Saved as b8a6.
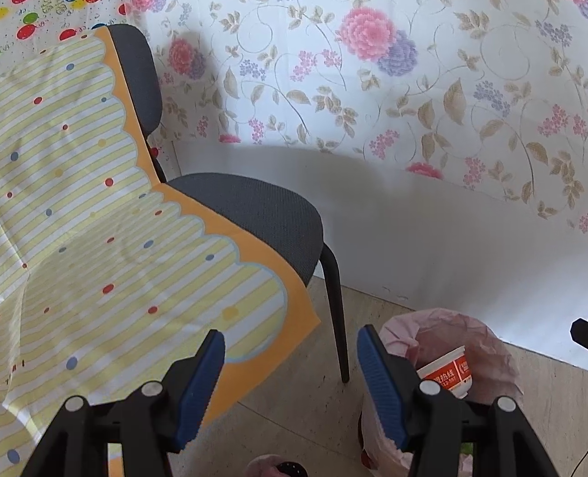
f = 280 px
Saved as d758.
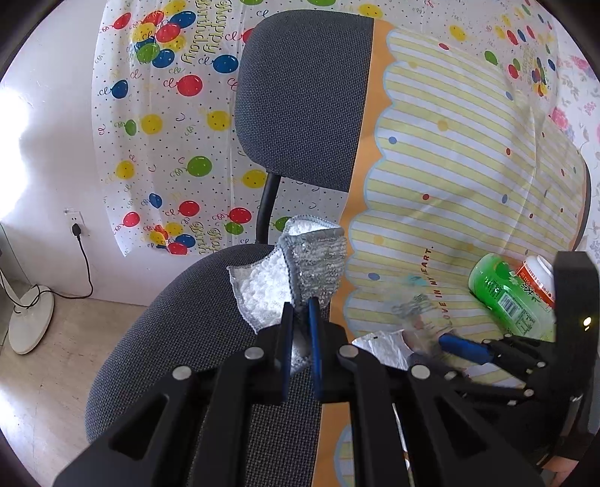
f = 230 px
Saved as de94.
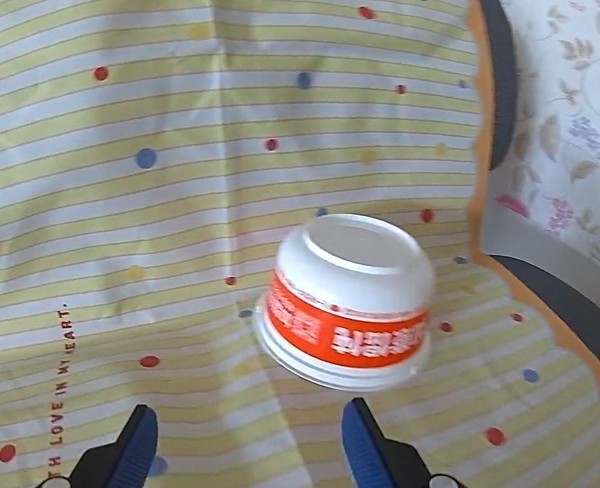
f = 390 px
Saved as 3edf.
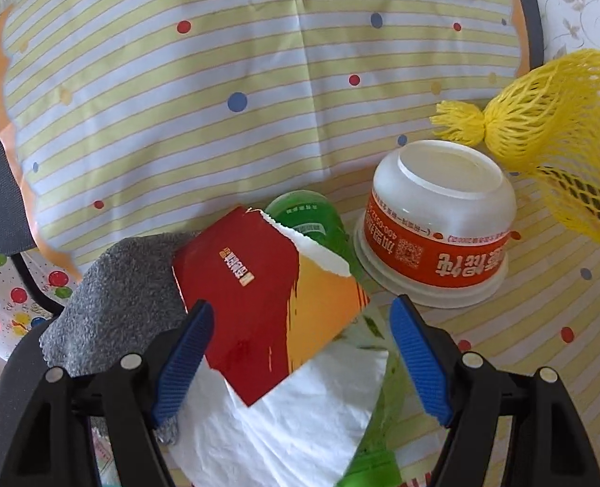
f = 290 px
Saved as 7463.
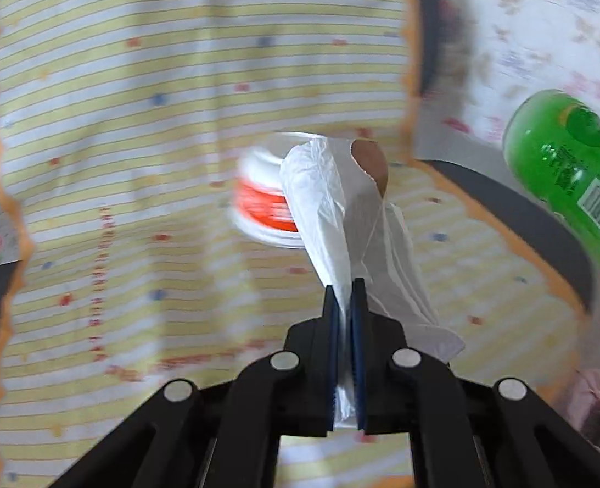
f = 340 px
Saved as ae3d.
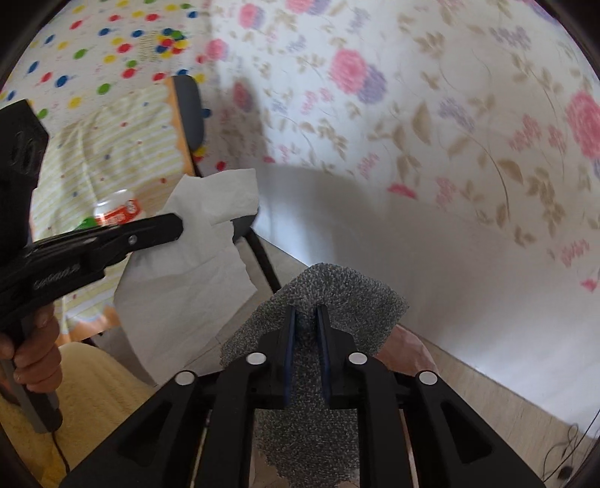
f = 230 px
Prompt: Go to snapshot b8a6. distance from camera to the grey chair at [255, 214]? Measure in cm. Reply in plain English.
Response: 32.3 centimeters.

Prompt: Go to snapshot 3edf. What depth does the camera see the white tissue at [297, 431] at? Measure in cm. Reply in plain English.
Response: Looks like 9.9 centimeters.

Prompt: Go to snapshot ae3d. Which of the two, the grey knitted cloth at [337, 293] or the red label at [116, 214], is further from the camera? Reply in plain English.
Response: The red label, it's more distant.

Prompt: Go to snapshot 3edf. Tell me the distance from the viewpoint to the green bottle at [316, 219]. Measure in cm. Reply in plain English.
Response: The camera is 19.9 centimeters from the green bottle at [316, 219].

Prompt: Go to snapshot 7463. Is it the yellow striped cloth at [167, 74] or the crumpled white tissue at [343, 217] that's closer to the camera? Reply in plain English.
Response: the crumpled white tissue

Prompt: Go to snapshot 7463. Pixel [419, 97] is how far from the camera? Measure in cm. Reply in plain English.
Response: Looks like 45.6 centimeters.

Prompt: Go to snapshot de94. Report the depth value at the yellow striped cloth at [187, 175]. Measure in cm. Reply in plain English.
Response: 28.0 centimeters or so.

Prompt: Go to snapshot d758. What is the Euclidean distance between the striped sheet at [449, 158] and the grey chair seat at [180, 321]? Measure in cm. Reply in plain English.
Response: Straight line: 34.5 centimeters.

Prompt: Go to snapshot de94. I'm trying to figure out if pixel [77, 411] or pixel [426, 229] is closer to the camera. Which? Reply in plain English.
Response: Pixel [77, 411] sits closer.

